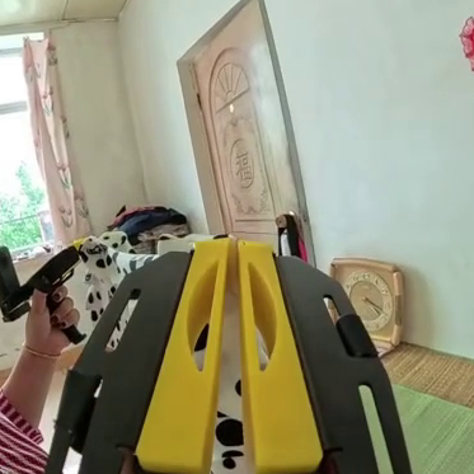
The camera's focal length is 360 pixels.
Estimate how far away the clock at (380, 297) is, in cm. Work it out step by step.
Real size ≈ 35.6 cm
Edges: (356, 258), (401, 331)
Apparent size = √((401 − 356)² + (331 − 258)²) = 86 px
Depth = focal length × real size / apparent size = 360 × 35.6 / 86 = 149.0 cm
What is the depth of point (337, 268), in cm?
159.5
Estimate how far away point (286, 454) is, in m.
0.06
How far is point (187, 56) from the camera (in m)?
2.30
